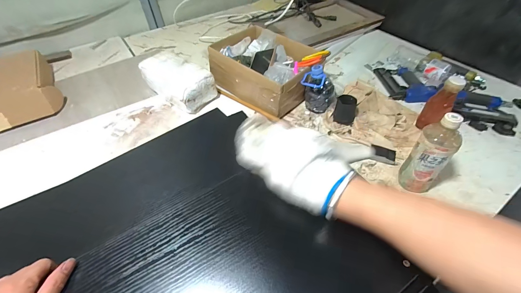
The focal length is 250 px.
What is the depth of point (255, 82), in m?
0.771
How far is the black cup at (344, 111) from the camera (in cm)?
73.2
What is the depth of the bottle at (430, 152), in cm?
52.6
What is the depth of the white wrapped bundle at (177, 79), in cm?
79.6
